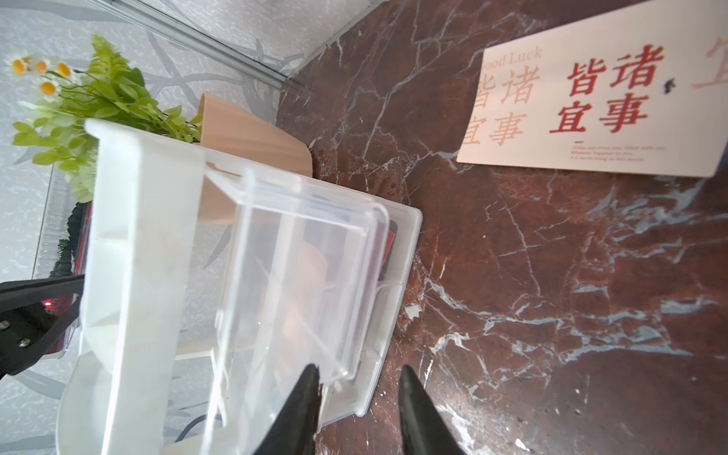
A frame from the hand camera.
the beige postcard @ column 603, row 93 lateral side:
Right
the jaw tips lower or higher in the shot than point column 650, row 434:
Higher
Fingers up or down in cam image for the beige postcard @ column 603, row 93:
Up
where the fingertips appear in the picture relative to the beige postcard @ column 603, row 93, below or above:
Below
